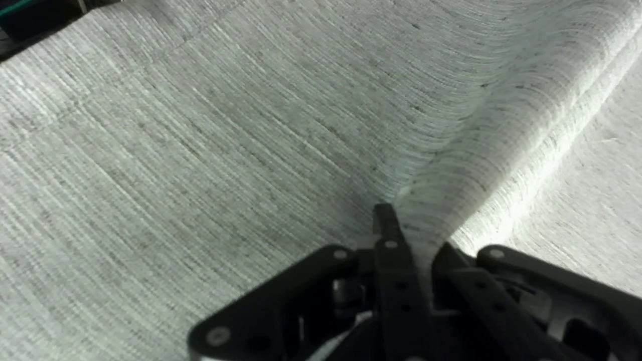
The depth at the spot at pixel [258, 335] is 8.8 cm.
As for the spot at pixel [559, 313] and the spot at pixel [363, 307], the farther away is the spot at pixel [363, 307].
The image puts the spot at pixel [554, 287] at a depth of 10.4 cm.
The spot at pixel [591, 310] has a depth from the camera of 9.7 cm.
